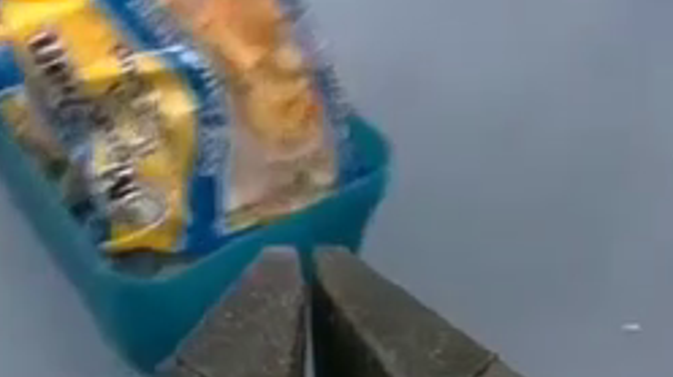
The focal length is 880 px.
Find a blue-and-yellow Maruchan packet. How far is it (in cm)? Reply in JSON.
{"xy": [156, 31], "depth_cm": 32.2}
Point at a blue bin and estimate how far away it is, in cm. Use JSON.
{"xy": [150, 310], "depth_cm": 30.5}
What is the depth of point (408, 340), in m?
0.078
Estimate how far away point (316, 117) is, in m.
0.342
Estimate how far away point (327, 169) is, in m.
0.345
